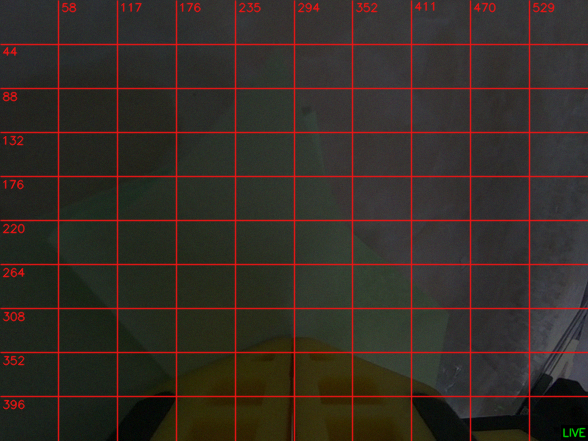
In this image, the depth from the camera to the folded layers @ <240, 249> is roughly 7.2 centimeters.
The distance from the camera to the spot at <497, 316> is 22.5 centimeters.
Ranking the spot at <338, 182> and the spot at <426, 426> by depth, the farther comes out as the spot at <338, 182>.
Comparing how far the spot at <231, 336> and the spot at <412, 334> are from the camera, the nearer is the spot at <231, 336>.
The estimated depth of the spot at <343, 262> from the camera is 9.6 centimeters.
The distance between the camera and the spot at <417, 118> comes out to 10.9 centimeters.
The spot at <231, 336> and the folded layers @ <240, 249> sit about 2.0 centimeters from each other.
